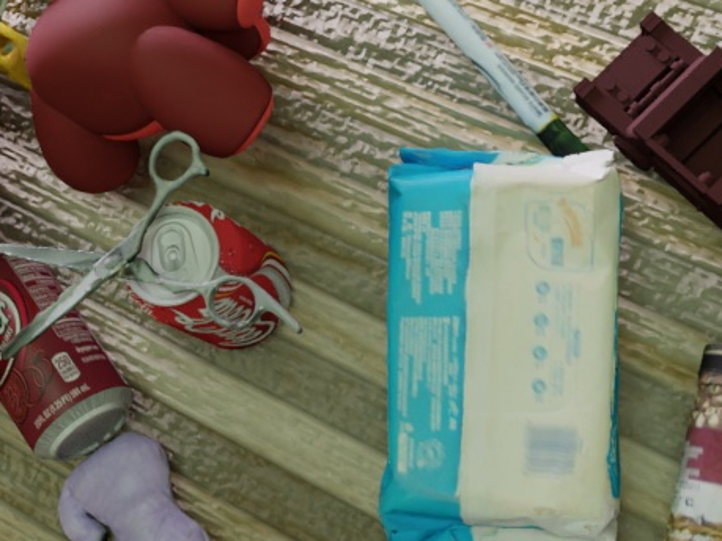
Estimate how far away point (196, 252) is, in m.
0.72
